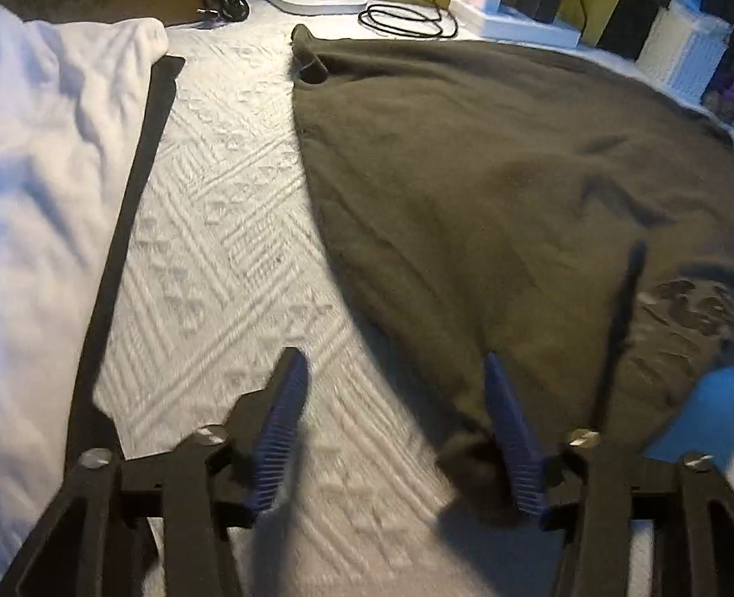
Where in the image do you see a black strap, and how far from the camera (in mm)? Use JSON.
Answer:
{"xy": [122, 233], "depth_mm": 154}

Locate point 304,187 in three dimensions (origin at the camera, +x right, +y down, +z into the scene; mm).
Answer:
(-31, -54, 192)

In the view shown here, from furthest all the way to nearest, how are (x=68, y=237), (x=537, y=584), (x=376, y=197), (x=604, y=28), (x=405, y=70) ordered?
1. (x=604, y=28)
2. (x=405, y=70)
3. (x=376, y=197)
4. (x=68, y=237)
5. (x=537, y=584)

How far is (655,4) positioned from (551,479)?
67.7 centimetres

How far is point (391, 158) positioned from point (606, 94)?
280 millimetres

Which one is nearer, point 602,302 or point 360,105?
point 602,302

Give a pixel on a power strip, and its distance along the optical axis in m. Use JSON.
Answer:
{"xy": [506, 17], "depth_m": 0.372}

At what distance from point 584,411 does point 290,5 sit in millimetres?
420

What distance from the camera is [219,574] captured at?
0.049m

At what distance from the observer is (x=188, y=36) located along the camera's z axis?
0.892 feet

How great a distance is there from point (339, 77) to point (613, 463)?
0.875 ft

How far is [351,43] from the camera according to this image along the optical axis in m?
0.264

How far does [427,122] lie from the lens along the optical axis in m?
0.210

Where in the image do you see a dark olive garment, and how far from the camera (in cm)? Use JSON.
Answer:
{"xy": [521, 187], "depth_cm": 17.8}

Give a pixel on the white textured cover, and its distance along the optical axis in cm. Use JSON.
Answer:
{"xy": [228, 240], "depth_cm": 16.6}

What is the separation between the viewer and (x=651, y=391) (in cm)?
12.8

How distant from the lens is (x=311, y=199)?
187 mm

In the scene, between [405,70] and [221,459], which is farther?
[405,70]

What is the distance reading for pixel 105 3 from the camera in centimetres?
23.0

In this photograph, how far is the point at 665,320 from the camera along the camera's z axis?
0.152 meters

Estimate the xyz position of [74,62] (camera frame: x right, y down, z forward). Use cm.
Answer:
(-18.9, -13.8, 17.3)
